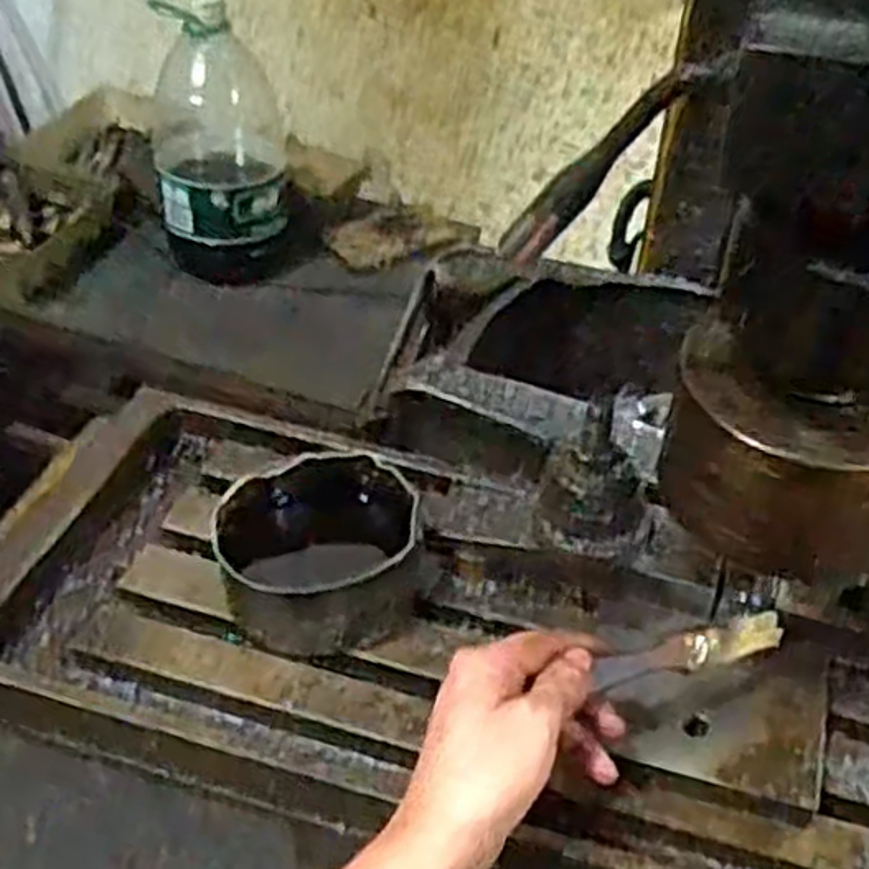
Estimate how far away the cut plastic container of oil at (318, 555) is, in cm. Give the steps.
Edges: (211, 548), (424, 548)
Physical span ≈ 11.8 cm
Span in pixels = 424 - 211 = 213 px
Focal length ≈ 1070 px
Distance from the camera = focal length × physical span / span in pixels = 1070 × 11.8 / 213 = 59.3 cm
